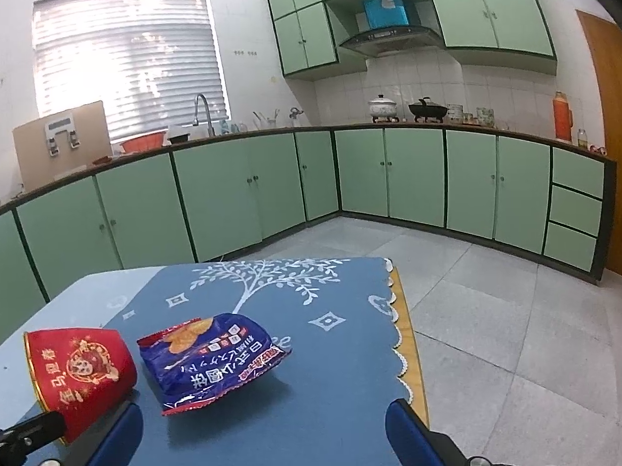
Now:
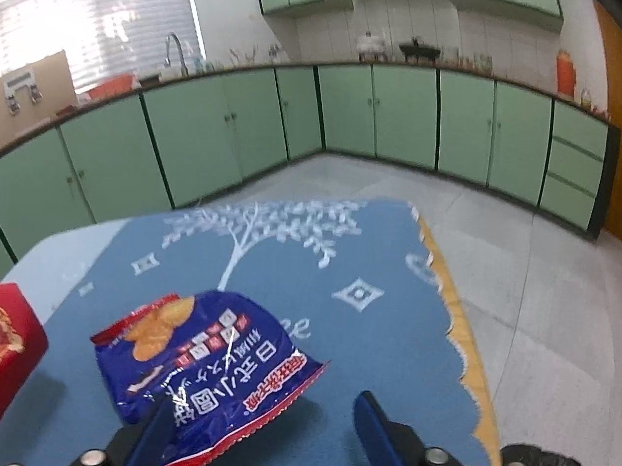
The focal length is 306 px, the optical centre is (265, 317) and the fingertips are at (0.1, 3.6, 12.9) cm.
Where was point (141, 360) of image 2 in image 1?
[174, 353]
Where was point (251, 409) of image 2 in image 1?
[243, 378]
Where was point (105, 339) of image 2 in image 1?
[147, 342]
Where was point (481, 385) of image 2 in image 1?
[418, 383]
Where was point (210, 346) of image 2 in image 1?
[221, 344]
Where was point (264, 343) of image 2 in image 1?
[255, 342]
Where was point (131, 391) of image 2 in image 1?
[166, 369]
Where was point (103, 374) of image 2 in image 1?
[146, 361]
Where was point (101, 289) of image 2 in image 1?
[141, 315]
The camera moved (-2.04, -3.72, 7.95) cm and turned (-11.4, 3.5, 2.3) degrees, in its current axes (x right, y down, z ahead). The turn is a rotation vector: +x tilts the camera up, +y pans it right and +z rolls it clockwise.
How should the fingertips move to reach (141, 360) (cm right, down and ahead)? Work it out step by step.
Same point in image 1: (174, 353)
Lens distortion: small
With the camera's turn undone = (174, 353) rotated by (11.4, -3.5, -2.3) degrees = (154, 296)
Disparity in y = 296 - 360 = -64 px
Pixels from centre = 296 - 317 = -21 px
Depth = (focal length * move down - pixels from centre * move ahead) / disparity = (306 * (-3.72) - (-21) * 7.95) / (-64) = (-1138.32 - (-166.95)) / (-64) = -971.37 / (-64) = 15.2 cm
Right of the camera ≈ -6.6 cm
Down from the camera ≈ 2.3 cm
From the fingertips = (right, down, depth) - fingertips = (-6.6, 2.3, 15.2) - (0.1, 3.6, 12.9) = (-6.7, -1.3, 2.3) cm
Between the fingers? no
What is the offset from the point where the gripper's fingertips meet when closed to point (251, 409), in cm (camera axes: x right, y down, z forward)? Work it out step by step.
Same point in image 1: (243, 378)
Lens distortion: small
With the camera's turn undone = (243, 378) rotated by (11.4, -3.5, -2.3) degrees = (226, 318)
Disparity in y = 318 - 409 = -91 px
Pixels from centre = 318 - 317 = 1 px
Depth = (focal length * move down - pixels from centre * move ahead) / disparity = (306 * (-3.72) - 1 * 7.95) / (-91) = (-1138.32 - 7.95) / (-91) = -1146.27 / (-91) = 12.6 cm
Right of the camera = (x - centre x) * depth / focal length = (251 - 265) * 12.6 / 306 = -0.6 cm
Down from the camera = (y - centre y) * depth / focal length = (409 - 317) * 12.6 / 306 = 3.8 cm
From the fingertips = (right, down, depth) - fingertips = (-0.6, 3.8, 12.6) - (0.1, 3.6, 12.9) = (-0.7, 0.2, -0.3) cm
Between the fingers? yes
